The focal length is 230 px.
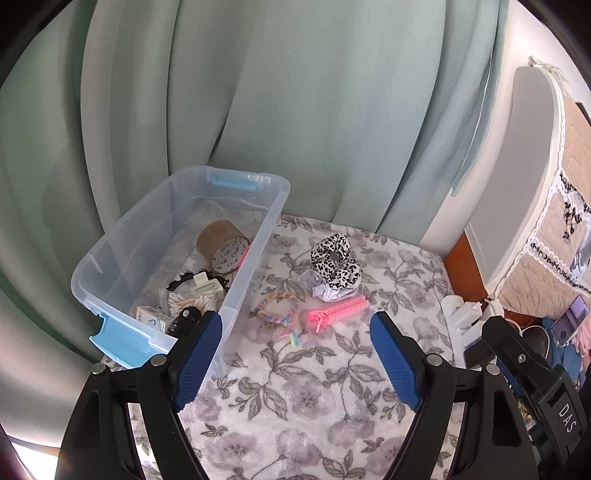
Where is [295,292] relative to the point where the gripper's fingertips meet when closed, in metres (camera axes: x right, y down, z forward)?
(0.002, 0.032, 0.258)

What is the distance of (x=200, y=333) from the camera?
0.09 m

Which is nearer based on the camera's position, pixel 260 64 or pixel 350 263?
pixel 260 64

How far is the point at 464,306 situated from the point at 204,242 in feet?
1.61

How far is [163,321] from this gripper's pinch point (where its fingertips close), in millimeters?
200

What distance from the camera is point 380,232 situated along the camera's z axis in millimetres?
476

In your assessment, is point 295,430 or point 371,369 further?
point 371,369

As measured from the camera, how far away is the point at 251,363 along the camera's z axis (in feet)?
0.98

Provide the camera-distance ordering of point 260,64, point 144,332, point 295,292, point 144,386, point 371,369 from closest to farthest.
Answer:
1. point 144,386
2. point 144,332
3. point 260,64
4. point 371,369
5. point 295,292

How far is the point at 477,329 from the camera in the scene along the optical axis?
0.30 meters

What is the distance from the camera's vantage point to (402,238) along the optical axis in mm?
490

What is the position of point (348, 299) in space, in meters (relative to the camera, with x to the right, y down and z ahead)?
(0.092, 0.080, 0.381)

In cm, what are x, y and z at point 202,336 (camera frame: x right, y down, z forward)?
(-3.8, 3.4, 8.5)

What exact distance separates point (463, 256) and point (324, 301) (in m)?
0.35

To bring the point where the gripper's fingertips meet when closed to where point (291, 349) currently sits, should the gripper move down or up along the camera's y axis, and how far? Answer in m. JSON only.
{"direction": "down", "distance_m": 0.110}

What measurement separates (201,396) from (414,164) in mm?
505

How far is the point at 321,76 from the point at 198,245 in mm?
326

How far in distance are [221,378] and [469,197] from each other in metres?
0.60

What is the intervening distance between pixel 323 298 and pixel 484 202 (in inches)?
15.90

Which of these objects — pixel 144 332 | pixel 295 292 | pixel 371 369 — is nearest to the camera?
pixel 144 332

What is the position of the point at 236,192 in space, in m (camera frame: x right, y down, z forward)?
(-0.100, -0.105, 0.370)

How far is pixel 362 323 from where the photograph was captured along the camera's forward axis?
0.37 m

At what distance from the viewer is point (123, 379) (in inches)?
2.21

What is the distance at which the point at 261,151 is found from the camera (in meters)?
0.32

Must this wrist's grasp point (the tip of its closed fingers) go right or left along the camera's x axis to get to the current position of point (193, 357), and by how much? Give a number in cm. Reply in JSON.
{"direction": "left", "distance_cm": 3.8}

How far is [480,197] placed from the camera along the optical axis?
0.37 metres

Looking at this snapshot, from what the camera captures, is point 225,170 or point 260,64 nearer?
point 260,64
